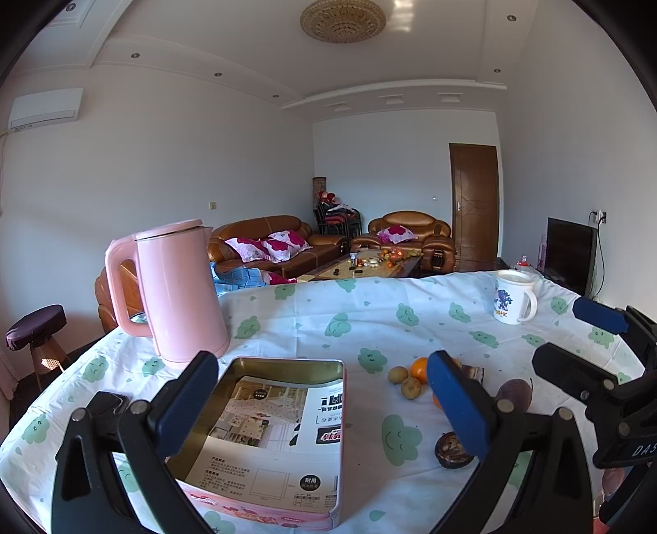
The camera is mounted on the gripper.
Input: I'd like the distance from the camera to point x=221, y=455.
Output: 0.20 m
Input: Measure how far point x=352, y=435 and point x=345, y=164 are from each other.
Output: 4.77 m
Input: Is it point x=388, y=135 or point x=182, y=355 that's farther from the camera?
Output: point x=388, y=135
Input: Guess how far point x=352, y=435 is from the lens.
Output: 0.23 m
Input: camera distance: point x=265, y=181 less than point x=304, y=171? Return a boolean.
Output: true
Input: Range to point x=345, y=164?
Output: 4.36 m
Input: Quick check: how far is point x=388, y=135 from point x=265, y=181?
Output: 2.37 m
